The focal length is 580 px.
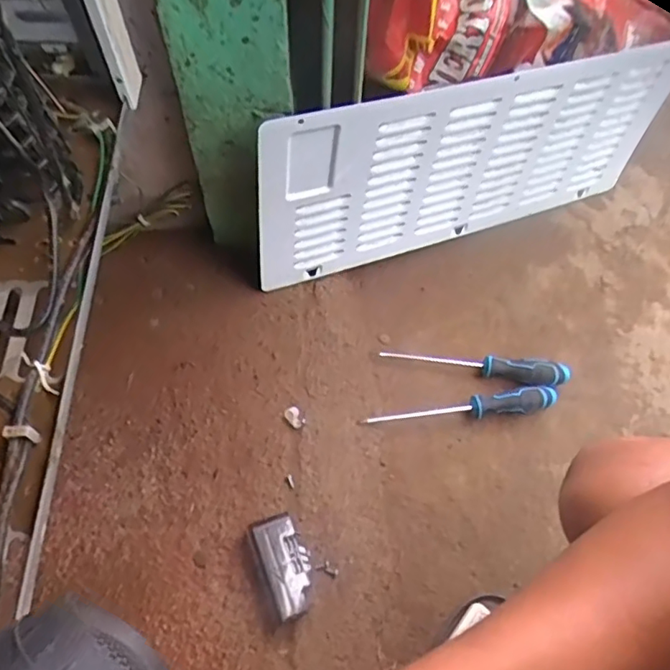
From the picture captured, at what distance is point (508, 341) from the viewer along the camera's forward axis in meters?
0.810

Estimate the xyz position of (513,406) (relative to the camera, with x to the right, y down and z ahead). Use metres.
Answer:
(0.227, 0.092, 0.735)

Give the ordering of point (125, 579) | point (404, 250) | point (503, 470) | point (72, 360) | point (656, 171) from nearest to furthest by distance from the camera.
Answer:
1. point (72, 360)
2. point (125, 579)
3. point (503, 470)
4. point (404, 250)
5. point (656, 171)

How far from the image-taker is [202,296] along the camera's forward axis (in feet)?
2.503

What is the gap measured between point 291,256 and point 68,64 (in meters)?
0.321

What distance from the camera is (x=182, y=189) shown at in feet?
2.335

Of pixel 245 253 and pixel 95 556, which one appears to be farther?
pixel 245 253

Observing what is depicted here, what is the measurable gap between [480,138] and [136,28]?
403mm

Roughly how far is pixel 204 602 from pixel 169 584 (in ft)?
0.135

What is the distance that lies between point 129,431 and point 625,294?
0.713 meters

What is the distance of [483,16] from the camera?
612 mm

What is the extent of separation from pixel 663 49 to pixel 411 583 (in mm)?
677

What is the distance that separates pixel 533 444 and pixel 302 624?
0.358 m

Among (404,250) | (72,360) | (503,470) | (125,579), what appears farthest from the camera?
(404,250)

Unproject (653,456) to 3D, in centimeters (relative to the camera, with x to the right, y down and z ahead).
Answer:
(22.4, 8.5, 40.4)

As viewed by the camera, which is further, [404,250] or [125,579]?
[404,250]

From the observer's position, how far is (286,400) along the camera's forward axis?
2.319 feet

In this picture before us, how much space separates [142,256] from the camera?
2.580 feet

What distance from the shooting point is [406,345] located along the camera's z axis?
0.794 m

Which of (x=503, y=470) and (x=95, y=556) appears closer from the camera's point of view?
(x=95, y=556)

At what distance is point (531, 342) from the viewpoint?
31.42 inches

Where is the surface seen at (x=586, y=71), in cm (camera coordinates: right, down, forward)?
(29.0, -30.4, 65.8)

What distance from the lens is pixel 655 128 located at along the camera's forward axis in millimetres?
846
